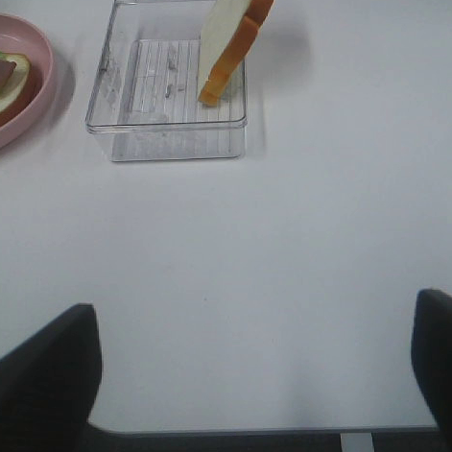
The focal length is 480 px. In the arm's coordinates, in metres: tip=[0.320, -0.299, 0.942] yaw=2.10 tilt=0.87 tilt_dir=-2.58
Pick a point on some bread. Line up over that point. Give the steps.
Bread: at (13, 98)
Where the gripper would land: (250, 417)
Offset right in the picture: about -0.216 m
Offset up in the picture: about 0.273 m
Picture right, in the arm's axes = (cos(yaw), sin(yaw)) = (cos(2.10), sin(2.10)) = (-0.505, 0.863)
Picture up, in the arm's axes = (-sin(yaw), cos(yaw)) = (-0.863, -0.505)
Move = offset right * picture right + offset up * picture up = -0.216 * (-0.505, 0.863) + 0.273 * (-0.863, -0.505) = (-0.127, -0.324) m
New position = tip + move = (0.320, -0.299) + (-0.127, -0.324) = (0.193, -0.623) m
Length of the move = sqrt((-0.127)^2 + (-0.324)^2) = 0.348 m
Lined up before moving (within 0.02 m)? 0.348 >= 0.02, so no
